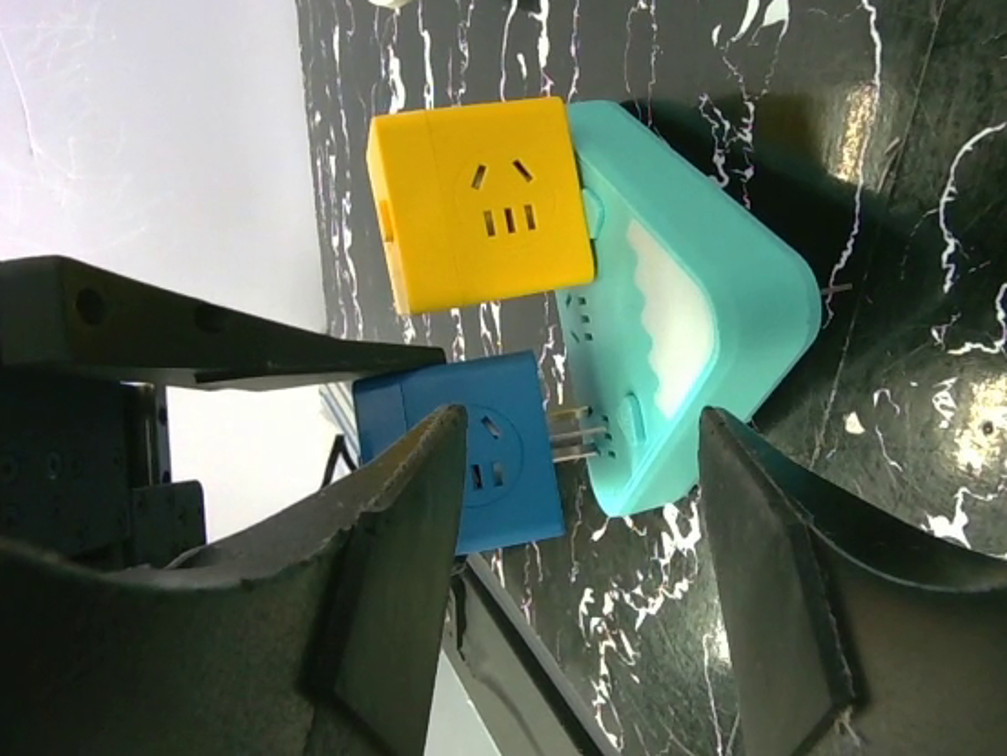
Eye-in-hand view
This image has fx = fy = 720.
**In standard image coordinates, is the x value of the teal power strip @ (698, 314) greater than half the image width?
A: yes
B: no**
A: yes

**If this image were split down the middle into two tiles, which tile would lack the teal power strip @ (698, 314), right or left?
A: left
B: right**
A: left

**Which of the yellow cube @ (476, 183) or the adapter @ (512, 505) survives longer if the picture is cropped upward from its bottom?
A: the adapter
B: the yellow cube**
B: the yellow cube

